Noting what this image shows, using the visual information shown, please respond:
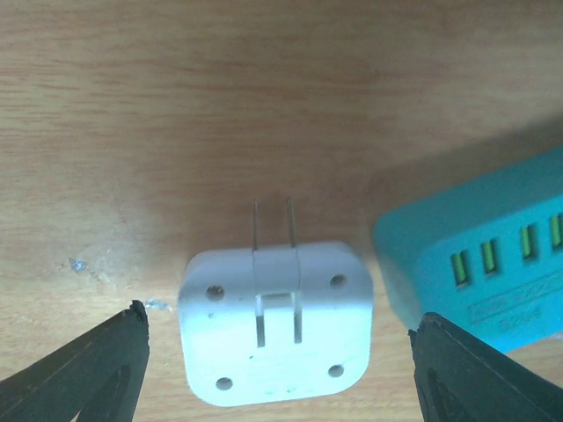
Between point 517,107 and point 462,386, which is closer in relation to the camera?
point 462,386

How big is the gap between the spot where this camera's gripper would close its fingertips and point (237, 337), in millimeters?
23

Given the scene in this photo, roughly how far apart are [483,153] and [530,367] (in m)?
0.107

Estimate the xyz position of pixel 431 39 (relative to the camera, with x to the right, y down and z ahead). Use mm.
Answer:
(49, -55, 111)

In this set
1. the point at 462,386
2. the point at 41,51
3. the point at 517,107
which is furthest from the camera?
the point at 517,107

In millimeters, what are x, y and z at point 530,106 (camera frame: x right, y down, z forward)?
(90, -36, 122)

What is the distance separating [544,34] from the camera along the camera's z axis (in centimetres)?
11.5

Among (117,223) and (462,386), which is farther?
(117,223)

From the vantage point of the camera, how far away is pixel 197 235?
120mm

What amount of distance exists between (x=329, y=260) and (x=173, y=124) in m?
0.066

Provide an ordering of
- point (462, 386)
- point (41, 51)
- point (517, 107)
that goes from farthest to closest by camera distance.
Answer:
point (517, 107)
point (41, 51)
point (462, 386)

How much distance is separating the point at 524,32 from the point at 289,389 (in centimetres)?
14.6

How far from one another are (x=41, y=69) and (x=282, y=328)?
0.107 m

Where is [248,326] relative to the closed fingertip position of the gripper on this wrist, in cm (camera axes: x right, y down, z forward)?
(-1.0, 0.4, 1.5)

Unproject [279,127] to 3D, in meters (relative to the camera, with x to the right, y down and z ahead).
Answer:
(0.000, -0.026, 0.113)

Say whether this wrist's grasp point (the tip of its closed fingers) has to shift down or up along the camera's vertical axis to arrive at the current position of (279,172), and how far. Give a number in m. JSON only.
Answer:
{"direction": "up", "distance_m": 0.046}

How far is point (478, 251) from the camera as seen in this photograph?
3.95 inches

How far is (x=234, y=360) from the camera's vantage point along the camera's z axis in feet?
0.375

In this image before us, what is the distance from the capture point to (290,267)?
111 millimetres

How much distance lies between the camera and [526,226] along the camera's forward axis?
0.102 metres

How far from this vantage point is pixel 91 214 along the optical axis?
0.114 metres

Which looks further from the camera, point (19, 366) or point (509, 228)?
point (19, 366)

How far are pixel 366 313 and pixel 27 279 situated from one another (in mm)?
115

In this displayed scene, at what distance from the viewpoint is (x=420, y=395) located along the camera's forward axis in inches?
3.60

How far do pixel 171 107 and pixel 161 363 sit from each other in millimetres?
95

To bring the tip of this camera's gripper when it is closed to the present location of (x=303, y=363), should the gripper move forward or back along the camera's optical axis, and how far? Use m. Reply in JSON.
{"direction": "forward", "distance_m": 0.023}

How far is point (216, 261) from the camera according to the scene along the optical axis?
4.41 inches
